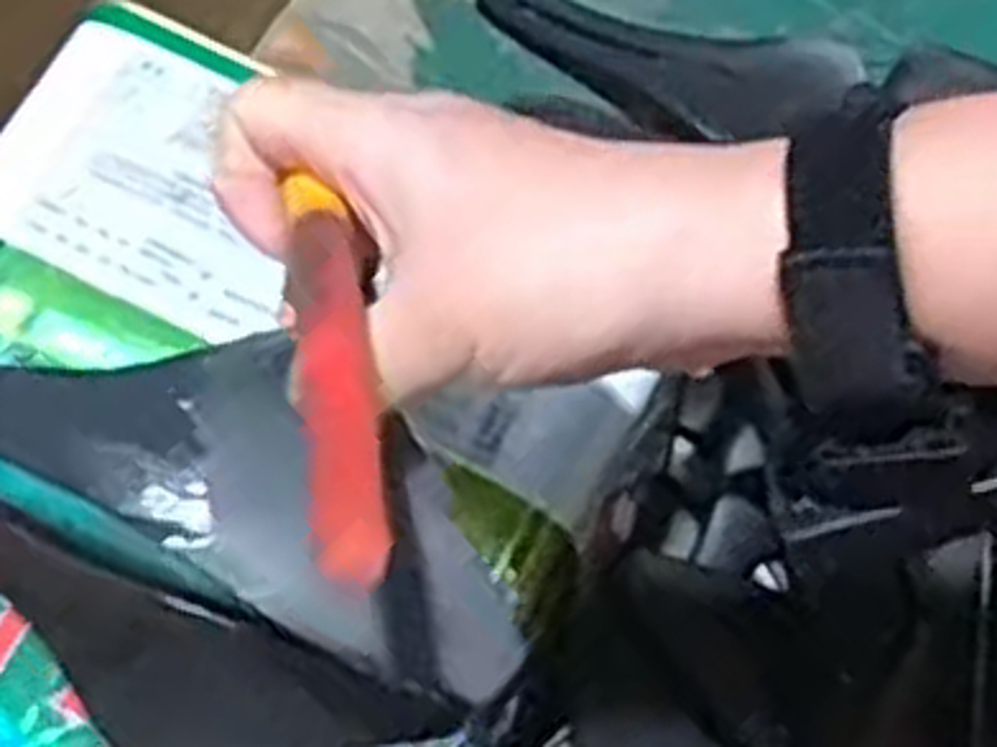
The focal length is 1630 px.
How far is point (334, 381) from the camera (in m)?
0.297
